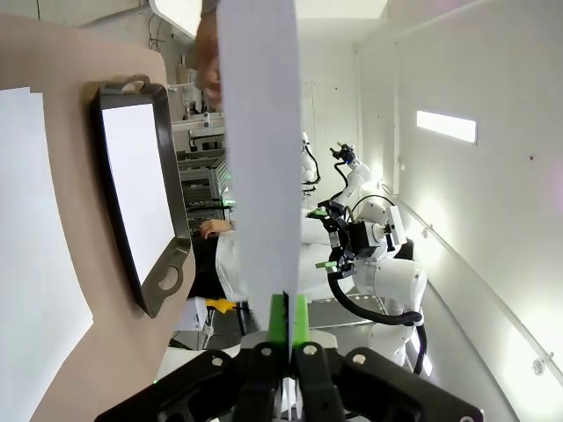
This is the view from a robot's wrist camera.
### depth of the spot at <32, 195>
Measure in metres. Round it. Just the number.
0.3

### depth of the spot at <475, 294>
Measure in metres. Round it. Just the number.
2.3

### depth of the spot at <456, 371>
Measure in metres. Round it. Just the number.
2.5

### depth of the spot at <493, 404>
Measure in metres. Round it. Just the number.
1.9

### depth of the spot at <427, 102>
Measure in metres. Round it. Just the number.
3.0

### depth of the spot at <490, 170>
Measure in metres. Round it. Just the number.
2.1

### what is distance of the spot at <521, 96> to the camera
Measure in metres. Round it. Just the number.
1.6

